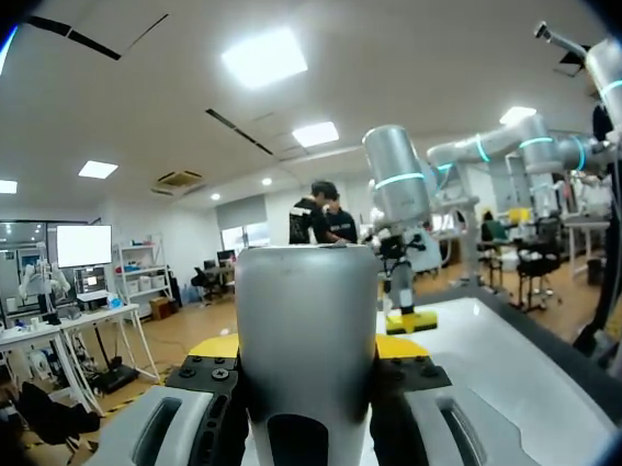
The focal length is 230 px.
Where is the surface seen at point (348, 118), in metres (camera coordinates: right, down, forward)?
(0.521, -1.608, 2.967)

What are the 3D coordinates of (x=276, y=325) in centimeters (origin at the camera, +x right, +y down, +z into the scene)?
(-1.0, 2.8, 6.6)

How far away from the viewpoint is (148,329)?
113.06 inches

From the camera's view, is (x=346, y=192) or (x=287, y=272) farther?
(x=346, y=192)

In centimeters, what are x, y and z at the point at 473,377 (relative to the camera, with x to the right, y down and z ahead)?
(27.8, 24.7, 26.7)

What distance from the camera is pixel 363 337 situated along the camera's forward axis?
2.76 inches

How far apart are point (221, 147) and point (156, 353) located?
293.1 centimetres

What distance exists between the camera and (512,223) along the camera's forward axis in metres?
3.293

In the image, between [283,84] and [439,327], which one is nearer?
[439,327]

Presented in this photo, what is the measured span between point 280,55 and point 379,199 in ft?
5.890

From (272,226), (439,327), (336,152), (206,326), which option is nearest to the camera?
(439,327)

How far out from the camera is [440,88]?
85.75 inches

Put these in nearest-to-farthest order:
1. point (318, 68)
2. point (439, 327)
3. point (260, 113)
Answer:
1. point (439, 327)
2. point (318, 68)
3. point (260, 113)

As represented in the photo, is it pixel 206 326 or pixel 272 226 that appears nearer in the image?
pixel 206 326

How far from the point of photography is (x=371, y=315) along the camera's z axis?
74 millimetres

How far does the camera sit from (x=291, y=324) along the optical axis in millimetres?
65

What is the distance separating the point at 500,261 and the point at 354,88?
8.552 ft

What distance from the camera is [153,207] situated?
4282 mm

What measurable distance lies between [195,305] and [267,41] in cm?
501.3

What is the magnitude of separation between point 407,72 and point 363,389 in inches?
110.51

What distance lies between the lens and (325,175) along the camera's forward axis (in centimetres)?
506.1

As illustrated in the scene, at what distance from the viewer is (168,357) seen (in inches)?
76.53

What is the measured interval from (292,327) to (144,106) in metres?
2.656
